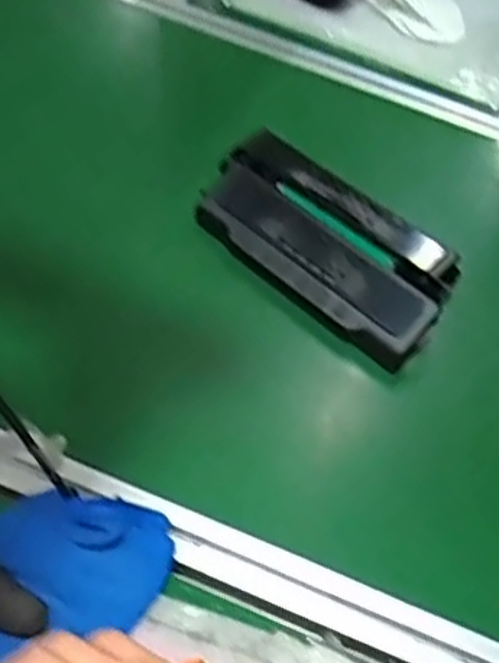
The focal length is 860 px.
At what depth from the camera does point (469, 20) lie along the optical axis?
1.153m

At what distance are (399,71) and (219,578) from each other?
0.702 meters

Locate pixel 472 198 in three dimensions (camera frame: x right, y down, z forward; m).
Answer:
(0.288, -0.172, 1.101)

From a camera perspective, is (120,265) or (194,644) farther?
(120,265)

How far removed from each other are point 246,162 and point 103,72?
0.998 feet

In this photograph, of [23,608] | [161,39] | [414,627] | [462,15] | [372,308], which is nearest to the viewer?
[23,608]

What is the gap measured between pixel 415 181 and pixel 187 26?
338mm

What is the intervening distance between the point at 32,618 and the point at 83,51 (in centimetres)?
70.1

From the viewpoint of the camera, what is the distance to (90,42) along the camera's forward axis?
101.7 centimetres

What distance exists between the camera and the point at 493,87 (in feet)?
3.487

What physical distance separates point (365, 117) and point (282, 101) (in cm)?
10.3

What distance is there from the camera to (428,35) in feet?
3.683

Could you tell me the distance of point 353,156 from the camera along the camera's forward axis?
1.108m

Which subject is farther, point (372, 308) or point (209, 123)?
point (209, 123)

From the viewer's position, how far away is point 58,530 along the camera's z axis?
566 mm

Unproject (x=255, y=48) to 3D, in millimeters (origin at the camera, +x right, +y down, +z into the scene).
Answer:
(9, -338, 1048)

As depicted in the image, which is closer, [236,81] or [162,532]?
[162,532]

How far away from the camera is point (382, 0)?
3.698ft

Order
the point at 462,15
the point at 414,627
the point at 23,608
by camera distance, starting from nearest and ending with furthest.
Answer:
the point at 23,608, the point at 414,627, the point at 462,15

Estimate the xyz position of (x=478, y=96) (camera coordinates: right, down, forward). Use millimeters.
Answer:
(282, -291, 1058)

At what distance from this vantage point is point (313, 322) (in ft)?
2.506

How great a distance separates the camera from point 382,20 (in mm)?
1120

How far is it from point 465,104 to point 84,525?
715mm
